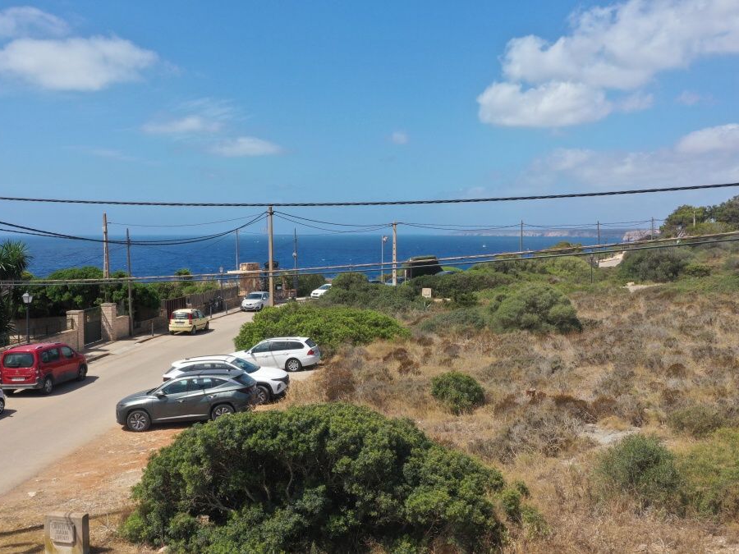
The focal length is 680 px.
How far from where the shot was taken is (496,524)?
9.16m

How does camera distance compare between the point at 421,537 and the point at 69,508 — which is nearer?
the point at 421,537

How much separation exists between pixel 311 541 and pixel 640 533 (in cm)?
446

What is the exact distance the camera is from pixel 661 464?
1056cm

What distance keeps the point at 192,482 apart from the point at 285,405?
8.86 m

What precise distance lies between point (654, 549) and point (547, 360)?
1343 cm

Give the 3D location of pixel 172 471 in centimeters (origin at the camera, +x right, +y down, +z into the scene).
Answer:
(-287, 284, 985)

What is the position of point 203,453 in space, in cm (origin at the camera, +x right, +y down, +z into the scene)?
(-234, 248, 951)

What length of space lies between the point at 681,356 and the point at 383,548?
52.1ft

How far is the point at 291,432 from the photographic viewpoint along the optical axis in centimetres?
949

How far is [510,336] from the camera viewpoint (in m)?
28.4

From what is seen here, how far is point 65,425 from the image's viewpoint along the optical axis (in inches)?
742

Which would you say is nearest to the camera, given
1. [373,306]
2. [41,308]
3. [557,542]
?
[557,542]

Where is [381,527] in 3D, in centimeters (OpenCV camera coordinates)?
(17, 354, 957)

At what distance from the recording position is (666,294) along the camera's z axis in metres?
38.5

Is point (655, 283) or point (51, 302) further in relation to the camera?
point (655, 283)

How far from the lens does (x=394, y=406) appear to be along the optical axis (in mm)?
17661

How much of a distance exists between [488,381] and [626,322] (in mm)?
12587

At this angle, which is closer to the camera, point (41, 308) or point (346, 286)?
point (41, 308)

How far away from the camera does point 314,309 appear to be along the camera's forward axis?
103 feet

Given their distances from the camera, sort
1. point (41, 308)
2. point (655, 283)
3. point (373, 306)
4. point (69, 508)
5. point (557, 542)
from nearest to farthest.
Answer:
point (557, 542) → point (69, 508) → point (41, 308) → point (373, 306) → point (655, 283)

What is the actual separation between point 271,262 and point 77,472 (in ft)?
65.2

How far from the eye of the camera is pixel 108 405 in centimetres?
2119
